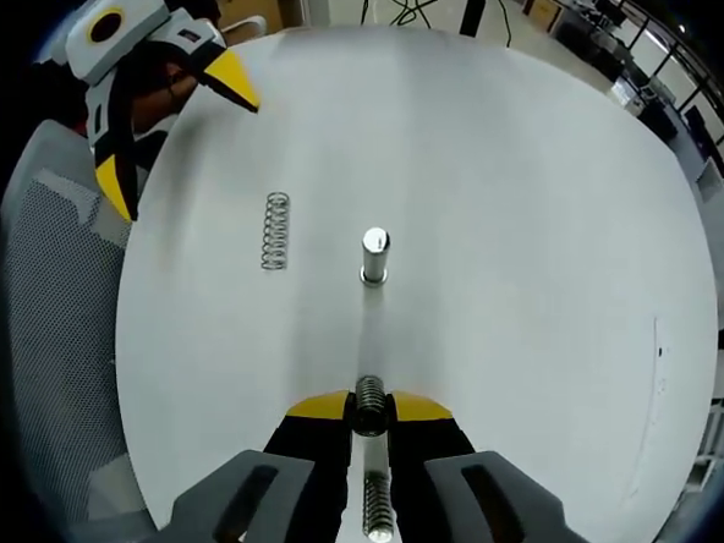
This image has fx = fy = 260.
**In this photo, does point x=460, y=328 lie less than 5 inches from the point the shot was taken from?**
no

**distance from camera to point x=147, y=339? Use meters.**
0.150 meters

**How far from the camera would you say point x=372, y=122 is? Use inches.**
7.7 inches

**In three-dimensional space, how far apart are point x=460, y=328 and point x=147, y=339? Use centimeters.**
23.6 centimeters

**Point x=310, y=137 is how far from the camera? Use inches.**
7.5 inches

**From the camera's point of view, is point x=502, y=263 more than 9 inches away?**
no

